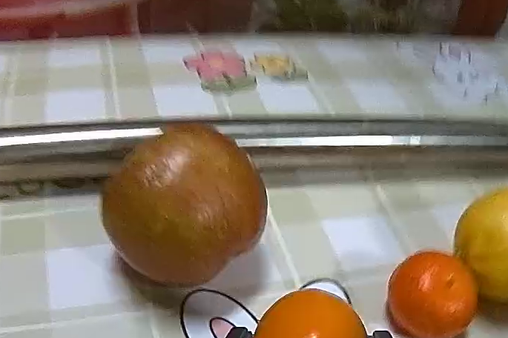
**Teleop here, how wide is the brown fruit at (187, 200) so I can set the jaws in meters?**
0.063 m, roughly.

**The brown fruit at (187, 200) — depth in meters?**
I'd estimate 0.198 m.

